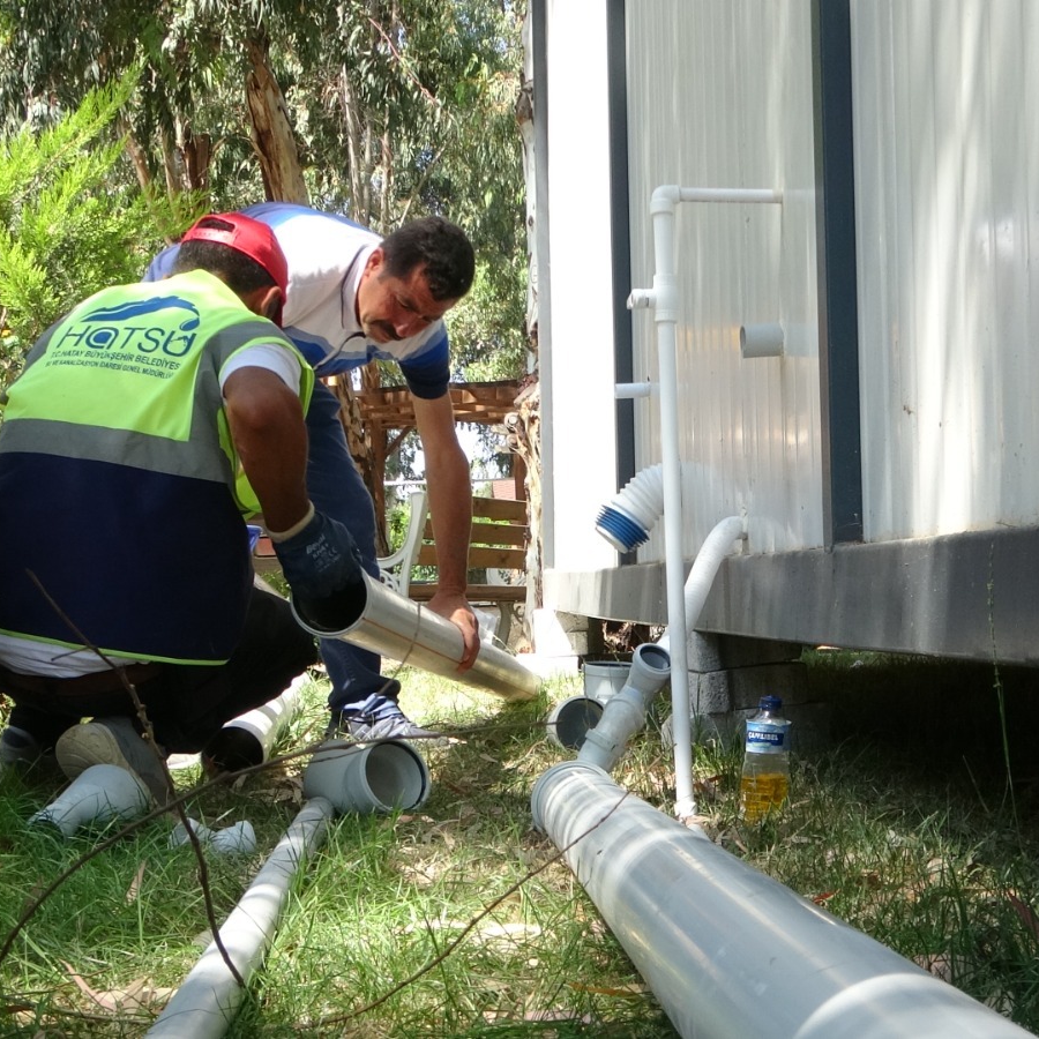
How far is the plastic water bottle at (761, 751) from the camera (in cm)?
334.4
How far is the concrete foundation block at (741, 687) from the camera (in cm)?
440.6
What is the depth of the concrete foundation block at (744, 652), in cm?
444.1
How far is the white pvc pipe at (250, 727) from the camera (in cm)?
404.7
